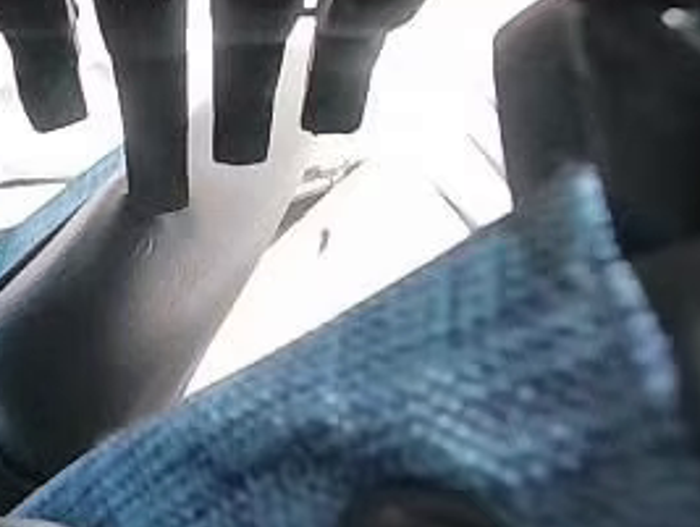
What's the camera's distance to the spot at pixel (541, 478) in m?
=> roughly 0.074 metres
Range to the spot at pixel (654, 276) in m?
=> roughly 0.065 metres
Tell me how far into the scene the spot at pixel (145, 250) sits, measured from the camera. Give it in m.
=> roughly 0.188 metres
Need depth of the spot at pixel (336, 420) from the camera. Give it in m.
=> roughly 0.078 metres
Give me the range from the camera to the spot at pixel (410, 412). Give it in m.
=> roughly 0.078 metres
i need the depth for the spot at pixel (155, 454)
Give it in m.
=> roughly 0.080 metres
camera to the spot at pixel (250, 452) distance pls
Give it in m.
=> roughly 0.076 metres
